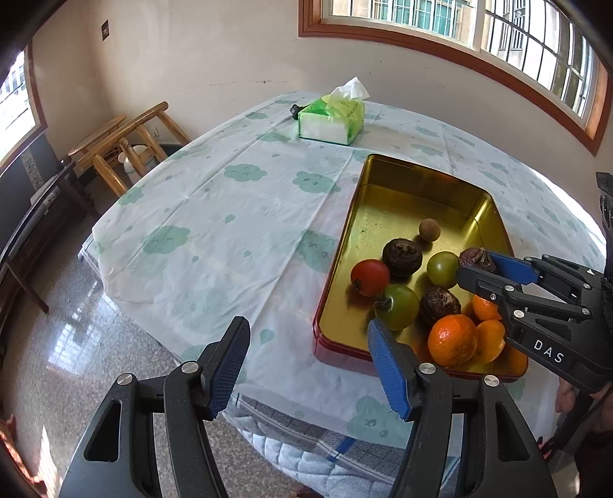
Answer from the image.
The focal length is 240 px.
**How far does the spot at pixel (482, 178) lie from the point of view of this shot?
A: 0.346 m B: 0.157 m**
A

**How far does the spot at pixel (289, 123) lie from the point of view of this shot?
A: 0.684 m B: 1.081 m C: 0.433 m D: 0.274 m**
C

**How far does the spot at pixel (279, 394) lie from the point of view of this shot?
A: 0.076 m B: 0.305 m C: 0.152 m**
C

**How far does the spot at pixel (312, 377) lie from the point of view of this shot?
A: 0.333 m B: 0.160 m**
B

**How far does the spot at pixel (192, 377) lie from the point of view of this shot?
A: 0.007 m B: 0.032 m C: 0.015 m D: 0.067 m**
D

**How far does the spot at pixel (241, 194) lie from the point of view of this shot?
A: 1.226 m B: 2.548 m C: 0.284 m D: 0.590 m**
C

